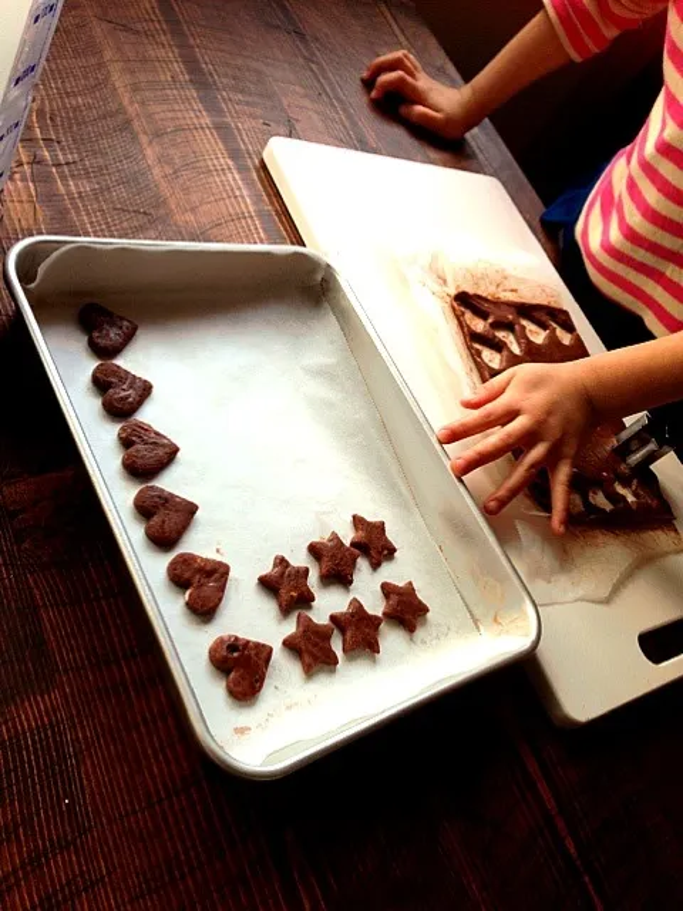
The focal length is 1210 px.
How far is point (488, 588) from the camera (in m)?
0.709
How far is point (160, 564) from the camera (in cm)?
64.9
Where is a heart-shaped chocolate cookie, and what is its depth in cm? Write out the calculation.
Position in the image: (164, 514)
Endpoints: (141, 488), (182, 534)
Size in pixels = √((182 − 141)² + (534 − 488)²) = 62 px
Real size ≈ 3.3 cm
Distance from the camera = focal length × real size / size in pixels = 1210 × 3.3 / 62 = 64.4 cm
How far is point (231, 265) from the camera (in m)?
0.758
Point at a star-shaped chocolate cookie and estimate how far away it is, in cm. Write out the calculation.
Position in the image: (312, 644)
Endpoints: (296, 615), (332, 666)
Size in pixels = √((332 − 296)² + (666 − 615)²) = 62 px
Real size ≈ 3.3 cm
Distance from the camera = focal length × real size / size in pixels = 1210 × 3.3 / 62 = 64.4 cm
